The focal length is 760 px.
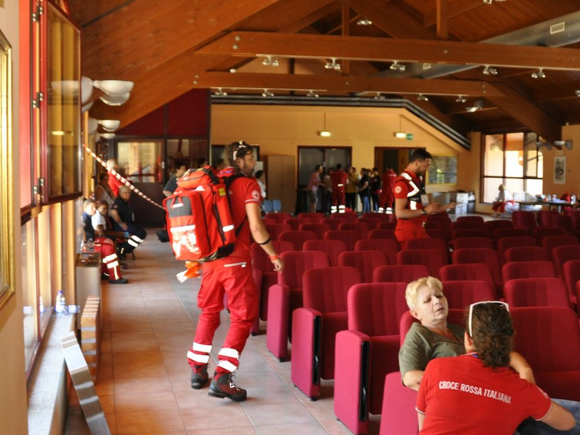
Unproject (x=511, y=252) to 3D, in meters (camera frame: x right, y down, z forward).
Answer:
(1.95, 0.31, 6.72)

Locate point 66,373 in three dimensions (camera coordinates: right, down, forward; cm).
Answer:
(-133, 93, 449)

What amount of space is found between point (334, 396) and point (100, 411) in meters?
1.39

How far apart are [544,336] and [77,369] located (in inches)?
93.7

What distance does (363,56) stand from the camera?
505 inches

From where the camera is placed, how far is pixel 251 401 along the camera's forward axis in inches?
192

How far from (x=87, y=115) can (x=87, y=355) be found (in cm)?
570

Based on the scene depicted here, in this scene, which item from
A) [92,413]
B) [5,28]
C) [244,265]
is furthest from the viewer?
[244,265]

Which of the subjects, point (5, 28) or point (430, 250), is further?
point (430, 250)

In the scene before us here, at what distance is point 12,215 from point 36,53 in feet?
6.78

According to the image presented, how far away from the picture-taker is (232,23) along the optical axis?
743 centimetres

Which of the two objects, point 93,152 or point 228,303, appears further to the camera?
point 93,152

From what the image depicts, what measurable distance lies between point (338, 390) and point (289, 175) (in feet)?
65.0

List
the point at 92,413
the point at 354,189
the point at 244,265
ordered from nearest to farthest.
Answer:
the point at 92,413, the point at 244,265, the point at 354,189

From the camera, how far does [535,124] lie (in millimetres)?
21194

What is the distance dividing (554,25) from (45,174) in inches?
433

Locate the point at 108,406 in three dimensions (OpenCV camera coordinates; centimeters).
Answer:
(-114, 119, 474)

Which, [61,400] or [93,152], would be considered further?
[93,152]

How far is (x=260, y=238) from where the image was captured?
482 cm

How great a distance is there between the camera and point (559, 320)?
3.73 metres

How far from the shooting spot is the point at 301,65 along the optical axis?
23.2m

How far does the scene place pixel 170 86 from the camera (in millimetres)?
13682

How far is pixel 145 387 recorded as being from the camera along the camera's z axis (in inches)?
202
